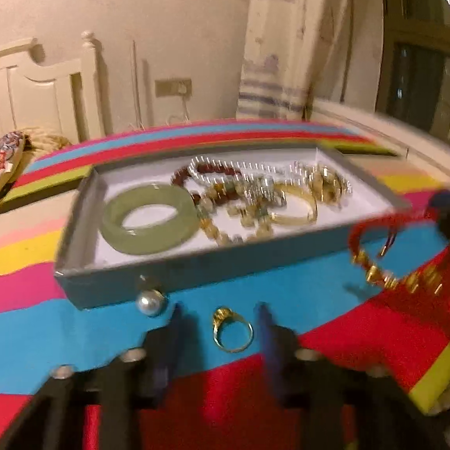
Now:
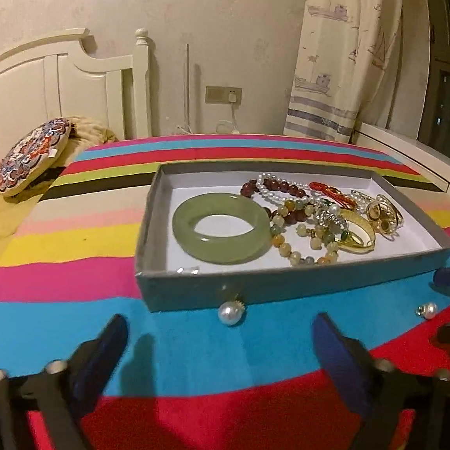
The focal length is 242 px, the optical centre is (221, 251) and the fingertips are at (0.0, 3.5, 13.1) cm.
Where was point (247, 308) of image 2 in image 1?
[169, 296]
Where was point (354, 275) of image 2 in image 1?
[286, 250]
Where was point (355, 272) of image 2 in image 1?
[287, 246]
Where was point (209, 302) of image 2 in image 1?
[130, 294]
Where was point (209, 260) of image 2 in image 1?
[133, 252]
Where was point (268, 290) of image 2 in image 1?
[186, 276]
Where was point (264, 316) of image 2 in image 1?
[186, 303]
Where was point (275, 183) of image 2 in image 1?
[210, 168]
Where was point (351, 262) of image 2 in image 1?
[280, 236]
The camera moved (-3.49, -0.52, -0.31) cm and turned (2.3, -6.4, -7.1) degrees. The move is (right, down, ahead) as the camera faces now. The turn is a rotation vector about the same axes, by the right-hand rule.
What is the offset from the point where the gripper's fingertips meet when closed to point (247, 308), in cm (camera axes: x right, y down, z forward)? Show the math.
In image 1: (169, 296)
Lens distortion: small
With the camera's turn undone = (169, 296) rotated by (-2.3, 6.4, 7.1) degrees = (191, 300)
Parallax in x = 191 - 247 = -56 px
Pixels from centre = 191 - 221 = -30 px
Depth = (focal length × move right - pixels from centre × move ahead) / parallax = (242 × (-3.49) - (-30) × (-0.31)) / (-56) = (-844.58 - 9.3) / (-56) = -853.88 / (-56) = 15.2 cm
Right of the camera = (x - centre x) × depth / focal length = (247 - 221) × 15.2 / 242 = 1.6 cm
Down from the camera = (y - centre y) × depth / focal length = (308 - 251) × 15.2 / 242 = 3.6 cm
From the fingertips = (right, down, depth) - fingertips = (1.6, 3.6, 15.2) - (0.0, 3.5, 13.1) = (1.6, 0.1, 2.1) cm
Between the fingers? no
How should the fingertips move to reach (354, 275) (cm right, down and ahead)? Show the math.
In image 1: (286, 250)
Lens distortion: too large to triangulate
Estimated depth ≈ 14.7 cm
Right of the camera ≈ 9.1 cm
Down from the camera ≈ 1.7 cm
From the fingertips = (right, down, depth) - fingertips = (9.1, 1.7, 14.7) - (0.0, 3.5, 13.1) = (9.1, -1.8, 1.6) cm
Between the fingers? no
